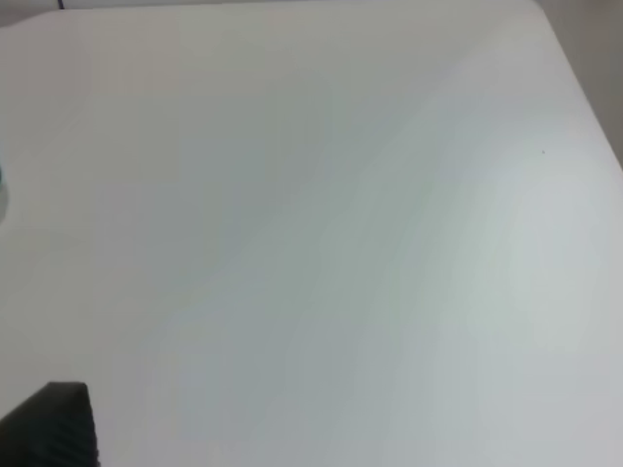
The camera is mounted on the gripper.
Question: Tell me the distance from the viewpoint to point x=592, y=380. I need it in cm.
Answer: Approximately 39.5 cm.

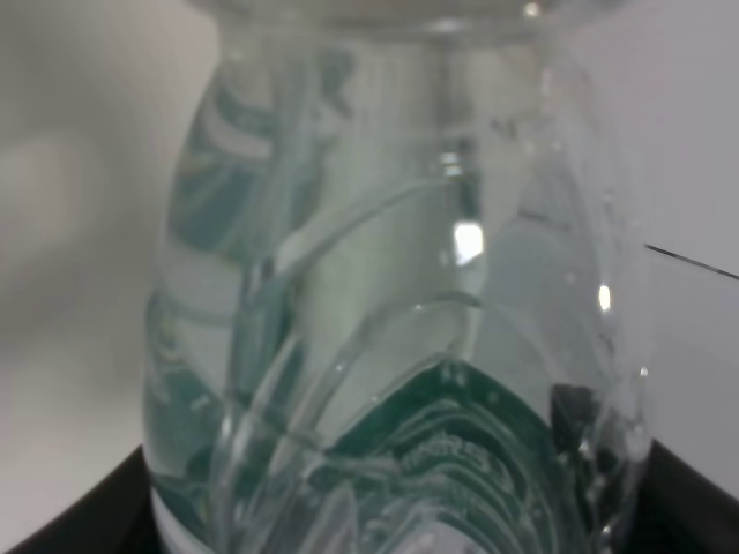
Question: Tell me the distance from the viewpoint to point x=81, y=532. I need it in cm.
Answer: Approximately 8.4 cm.

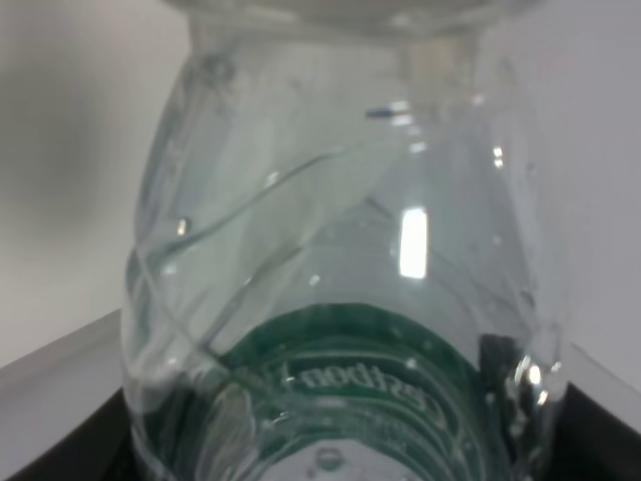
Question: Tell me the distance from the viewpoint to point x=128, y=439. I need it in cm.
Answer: Approximately 8.5 cm.

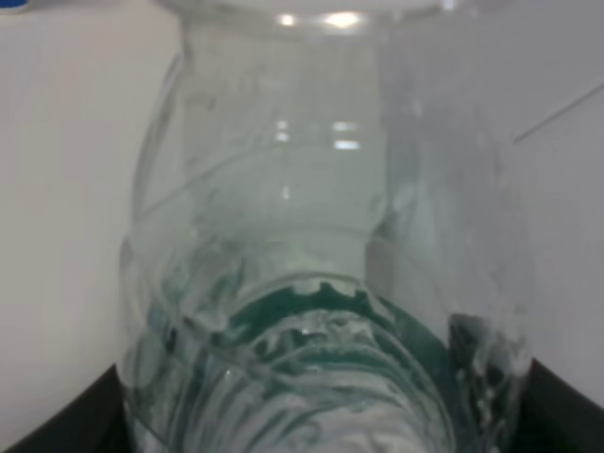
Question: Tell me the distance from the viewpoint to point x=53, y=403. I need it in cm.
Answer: Approximately 29.1 cm.

